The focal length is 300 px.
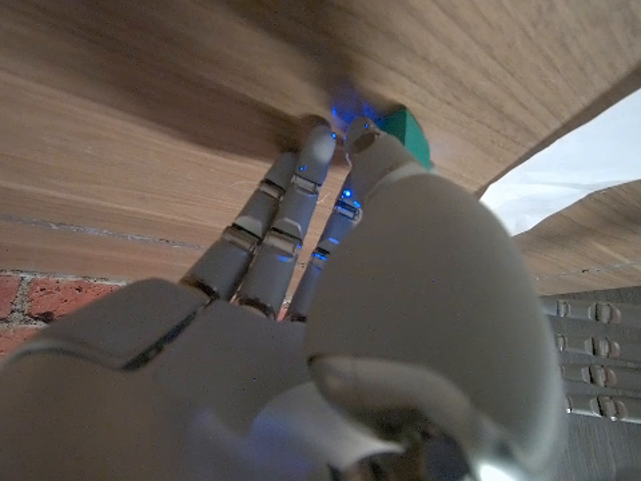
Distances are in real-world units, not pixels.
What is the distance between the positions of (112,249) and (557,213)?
439 millimetres

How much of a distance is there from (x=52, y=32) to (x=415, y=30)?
0.393 ft

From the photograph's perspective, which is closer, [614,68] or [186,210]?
[614,68]

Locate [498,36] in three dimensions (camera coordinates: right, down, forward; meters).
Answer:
(0.061, -0.064, 0.102)

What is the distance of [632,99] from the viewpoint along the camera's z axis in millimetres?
126

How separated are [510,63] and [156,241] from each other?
0.316 m

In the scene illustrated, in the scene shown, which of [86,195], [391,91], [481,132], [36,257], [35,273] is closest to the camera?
[391,91]

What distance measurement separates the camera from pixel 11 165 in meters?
0.177

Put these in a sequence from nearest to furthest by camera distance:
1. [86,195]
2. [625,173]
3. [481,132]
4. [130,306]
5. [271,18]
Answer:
[130,306] < [271,18] < [481,132] < [625,173] < [86,195]

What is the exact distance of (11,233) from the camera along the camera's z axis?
0.933ft

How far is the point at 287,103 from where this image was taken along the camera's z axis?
5.16 inches

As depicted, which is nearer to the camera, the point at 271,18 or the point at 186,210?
the point at 271,18

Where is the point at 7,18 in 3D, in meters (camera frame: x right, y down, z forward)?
(-0.098, -0.064, 0.097)

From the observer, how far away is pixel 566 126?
143 millimetres

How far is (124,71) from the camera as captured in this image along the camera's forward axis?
4.55 inches

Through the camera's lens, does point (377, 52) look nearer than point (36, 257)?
Yes

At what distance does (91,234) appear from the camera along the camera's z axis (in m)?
0.288

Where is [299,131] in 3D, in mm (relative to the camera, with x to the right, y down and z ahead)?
(-10, -49, 148)

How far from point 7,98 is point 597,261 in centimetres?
58.9

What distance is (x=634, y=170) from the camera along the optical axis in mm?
178

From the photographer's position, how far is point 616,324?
240mm

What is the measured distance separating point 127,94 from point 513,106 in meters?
0.166

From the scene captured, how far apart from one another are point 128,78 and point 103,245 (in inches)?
10.38
